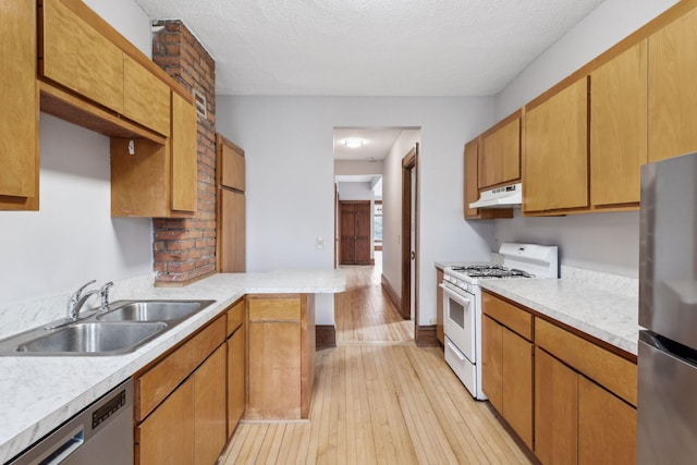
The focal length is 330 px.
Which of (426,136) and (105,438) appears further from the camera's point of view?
(426,136)

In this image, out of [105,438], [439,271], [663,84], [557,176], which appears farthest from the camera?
[439,271]

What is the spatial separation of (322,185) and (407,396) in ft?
7.00

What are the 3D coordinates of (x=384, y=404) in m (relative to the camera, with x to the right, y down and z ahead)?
(0.27, 1.27, 2.44)

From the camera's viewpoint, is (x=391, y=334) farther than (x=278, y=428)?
Yes

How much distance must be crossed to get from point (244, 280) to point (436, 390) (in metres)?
1.73

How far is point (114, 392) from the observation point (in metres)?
0.99

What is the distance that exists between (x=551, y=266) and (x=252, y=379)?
227 cm

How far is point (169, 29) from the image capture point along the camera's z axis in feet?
7.49

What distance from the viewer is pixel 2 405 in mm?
795

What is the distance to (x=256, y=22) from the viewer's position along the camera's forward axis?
2.29 m

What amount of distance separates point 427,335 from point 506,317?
1.61 m

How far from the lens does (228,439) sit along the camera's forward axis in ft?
6.16

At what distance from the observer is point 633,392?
3.83 feet

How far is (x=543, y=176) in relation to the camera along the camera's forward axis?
2.15m

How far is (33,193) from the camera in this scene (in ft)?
3.47

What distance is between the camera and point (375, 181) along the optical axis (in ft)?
29.2

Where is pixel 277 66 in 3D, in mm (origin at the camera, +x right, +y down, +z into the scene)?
(-627, -1454, 2912)

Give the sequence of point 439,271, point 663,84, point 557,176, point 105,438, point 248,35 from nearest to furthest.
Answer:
point 105,438 < point 663,84 < point 557,176 < point 248,35 < point 439,271

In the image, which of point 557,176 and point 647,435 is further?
point 557,176

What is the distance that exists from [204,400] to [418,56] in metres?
2.83

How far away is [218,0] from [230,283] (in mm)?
1821

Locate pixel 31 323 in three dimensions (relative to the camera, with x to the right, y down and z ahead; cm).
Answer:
(-131, 38, 137)
